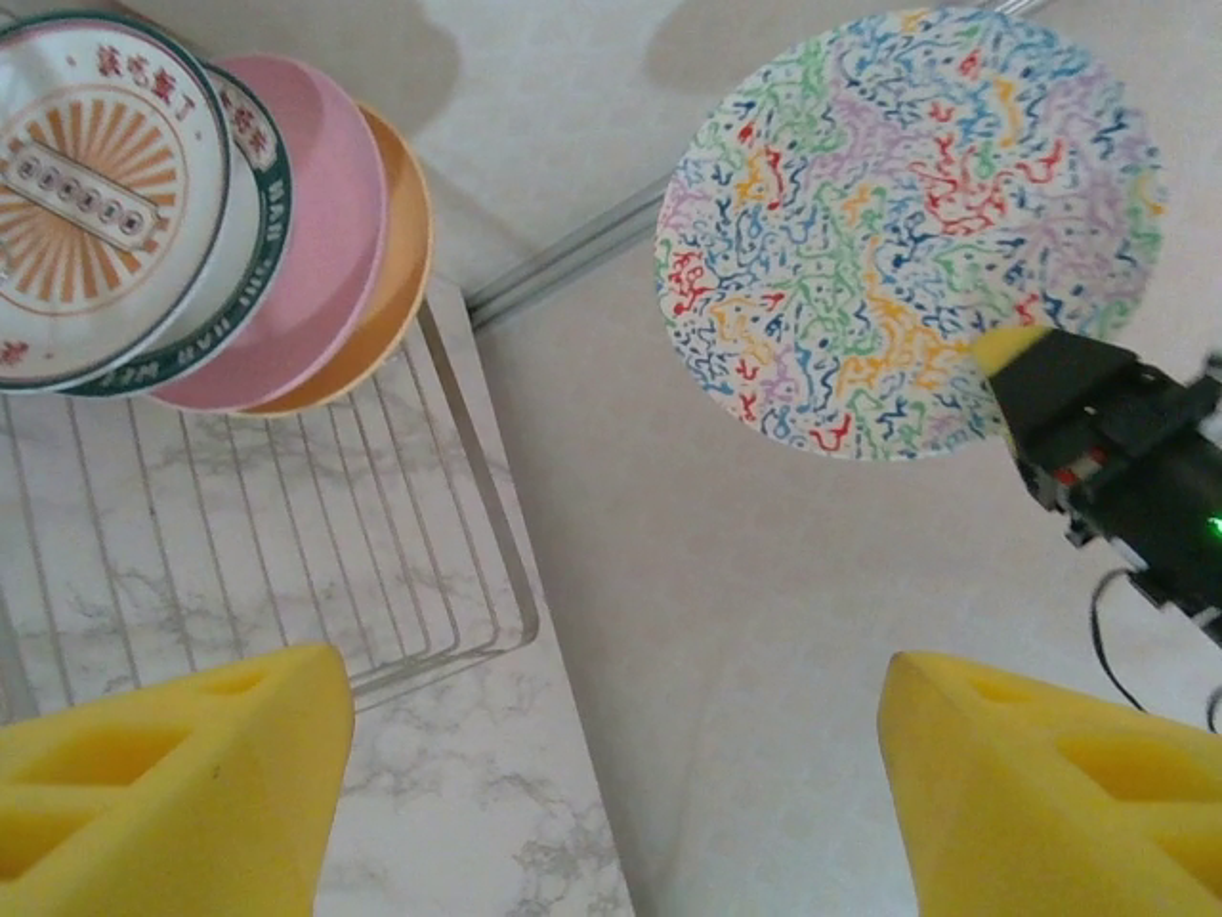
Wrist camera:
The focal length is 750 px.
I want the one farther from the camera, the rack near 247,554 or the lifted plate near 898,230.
the rack

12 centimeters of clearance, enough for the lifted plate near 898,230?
no

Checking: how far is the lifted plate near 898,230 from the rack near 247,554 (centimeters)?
42.9 centimeters

